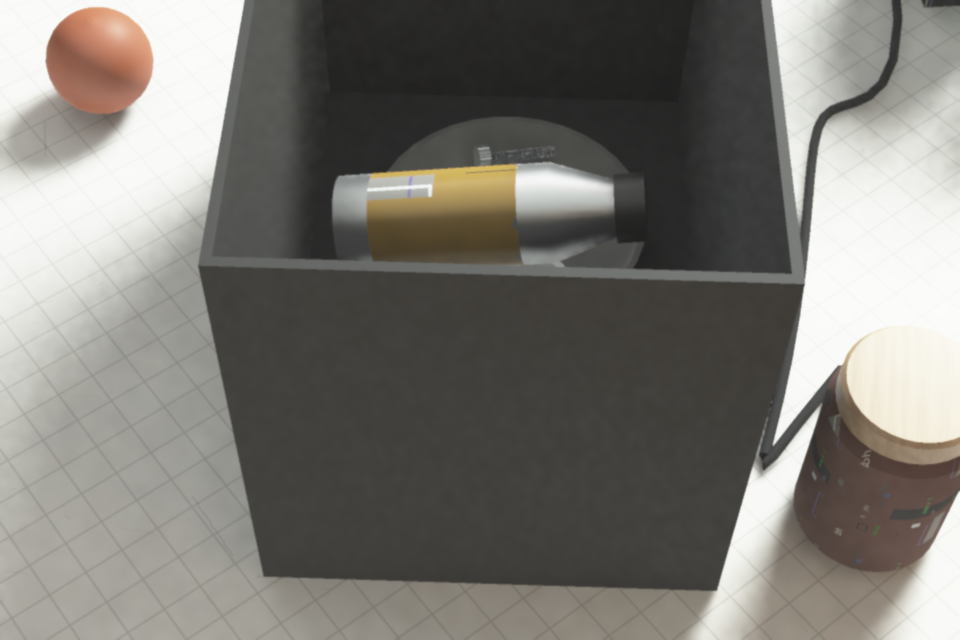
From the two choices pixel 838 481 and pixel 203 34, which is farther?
pixel 203 34

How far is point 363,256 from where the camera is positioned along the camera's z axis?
26.86 inches

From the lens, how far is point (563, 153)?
0.814m

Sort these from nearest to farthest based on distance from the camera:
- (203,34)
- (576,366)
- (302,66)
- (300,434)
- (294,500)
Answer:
(576,366)
(300,434)
(294,500)
(302,66)
(203,34)

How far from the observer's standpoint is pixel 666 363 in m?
0.558

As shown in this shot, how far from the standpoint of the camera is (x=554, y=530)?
2.155ft

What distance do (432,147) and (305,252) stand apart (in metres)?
0.086

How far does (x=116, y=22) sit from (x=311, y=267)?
0.364m

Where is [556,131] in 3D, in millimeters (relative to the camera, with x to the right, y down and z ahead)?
(39, -97, 811)

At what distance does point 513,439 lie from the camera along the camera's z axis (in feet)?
1.973

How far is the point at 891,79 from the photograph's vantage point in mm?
887

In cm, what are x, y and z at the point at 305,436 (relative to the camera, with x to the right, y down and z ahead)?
(-6.7, 4.4, 60.4)

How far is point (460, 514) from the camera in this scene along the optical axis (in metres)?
0.648

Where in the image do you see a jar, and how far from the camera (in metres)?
[884,451], 0.628 metres

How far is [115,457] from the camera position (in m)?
0.734

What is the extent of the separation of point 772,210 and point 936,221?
29.5 centimetres

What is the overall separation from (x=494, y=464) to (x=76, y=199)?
1.067ft
